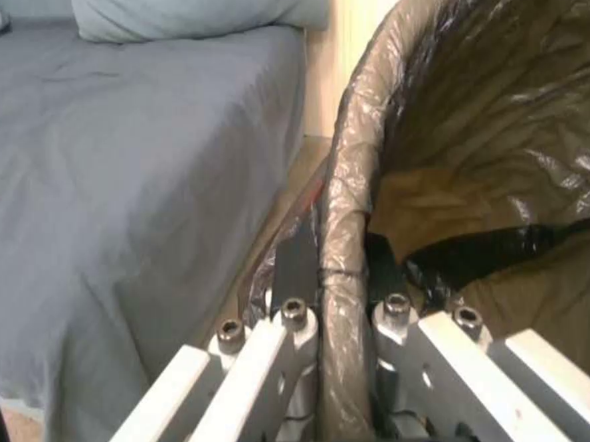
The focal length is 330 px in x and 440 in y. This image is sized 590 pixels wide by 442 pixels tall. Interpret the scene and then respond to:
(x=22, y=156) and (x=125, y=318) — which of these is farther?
(x=22, y=156)

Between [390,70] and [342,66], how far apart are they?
2.562 ft

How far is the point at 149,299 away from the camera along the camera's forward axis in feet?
1.295

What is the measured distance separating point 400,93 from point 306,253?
63 mm

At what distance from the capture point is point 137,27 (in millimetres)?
743

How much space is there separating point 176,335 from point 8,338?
182 millimetres

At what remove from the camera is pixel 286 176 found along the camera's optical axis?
731mm

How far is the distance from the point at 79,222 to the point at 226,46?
425mm

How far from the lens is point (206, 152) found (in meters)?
0.483

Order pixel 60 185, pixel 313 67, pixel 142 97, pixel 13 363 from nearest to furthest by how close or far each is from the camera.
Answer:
pixel 13 363 → pixel 60 185 → pixel 142 97 → pixel 313 67

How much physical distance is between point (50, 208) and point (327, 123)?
2.388 ft

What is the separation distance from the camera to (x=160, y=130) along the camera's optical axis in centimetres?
50.0

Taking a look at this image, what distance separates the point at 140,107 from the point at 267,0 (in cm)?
32.3

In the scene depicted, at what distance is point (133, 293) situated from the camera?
373mm

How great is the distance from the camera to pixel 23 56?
789 millimetres

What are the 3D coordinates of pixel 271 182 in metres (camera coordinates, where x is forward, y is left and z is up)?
(0.664, 0.047, 0.057)

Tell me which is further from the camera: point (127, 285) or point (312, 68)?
point (312, 68)

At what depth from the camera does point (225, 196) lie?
52.5 centimetres

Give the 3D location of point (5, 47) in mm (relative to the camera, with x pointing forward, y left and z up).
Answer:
(851, 750, 338)

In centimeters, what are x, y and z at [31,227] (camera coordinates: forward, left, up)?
(38.4, 30.9, -0.6)

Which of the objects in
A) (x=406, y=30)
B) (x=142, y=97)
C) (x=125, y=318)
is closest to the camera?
(x=406, y=30)

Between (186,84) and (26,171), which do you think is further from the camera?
(186,84)

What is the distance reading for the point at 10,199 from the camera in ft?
1.384
